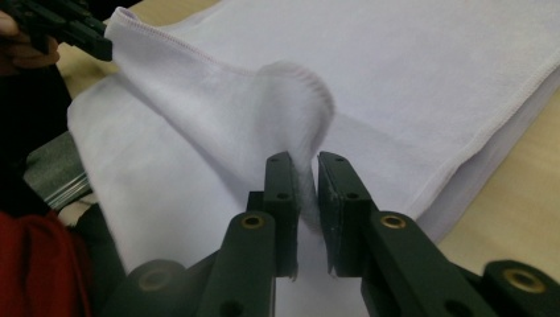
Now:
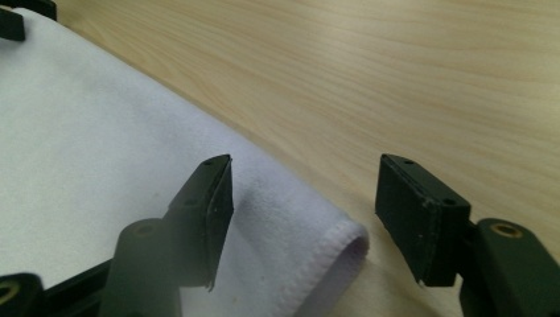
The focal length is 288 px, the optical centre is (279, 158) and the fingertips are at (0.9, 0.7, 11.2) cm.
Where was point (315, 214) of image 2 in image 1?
[530, 70]
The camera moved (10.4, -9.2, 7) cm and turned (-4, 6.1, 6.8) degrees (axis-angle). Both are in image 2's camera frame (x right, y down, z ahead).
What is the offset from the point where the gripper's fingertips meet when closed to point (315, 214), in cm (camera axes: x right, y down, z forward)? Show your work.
In image 1: (530, 70)
Lens distortion: small
Corrected for the turn = (530, 70) rotated by (4, -6.1, -6.8) degrees = (474, 29)
Shift in y = 29 - 214 = -185 px
Pixels from centre = 29 - 158 = -129 px
Depth = (focal length * move down - pixels from centre * move ahead) / shift = (288 * (-9.2) - (-129) * 7) / (-185) = (-2649.6 - (-903)) / (-185) = -1746.6 / (-185) = 9.4 cm
Right of the camera = (x - centre x) * depth / focal length = (315 - 279) * 9.4 / 288 = 1.2 cm
Down from the camera = (y - centre y) * depth / focal length = (214 - 158) * 9.4 / 288 = 1.8 cm
From the fingertips = (right, down, depth) - fingertips = (1.2, 1.8, 9.4) - (0.9, 0.7, 11.2) = (0.3, 1.1, -1.8) cm
Between the fingers? yes
